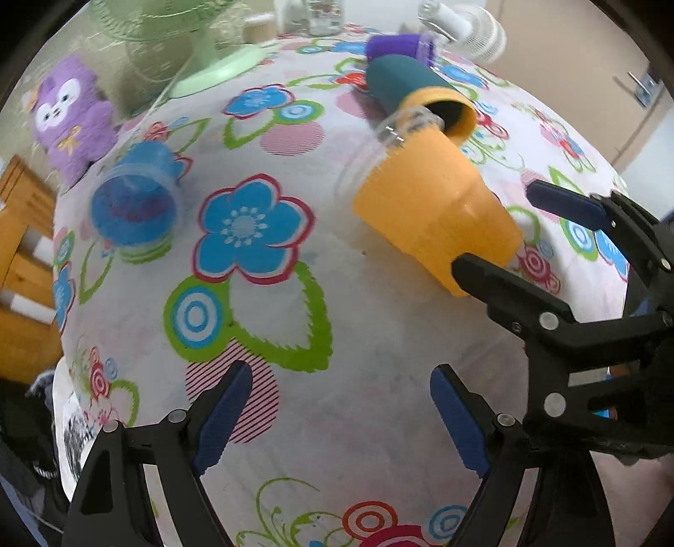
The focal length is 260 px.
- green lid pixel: no green lid visible
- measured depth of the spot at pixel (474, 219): 10.0 centimetres
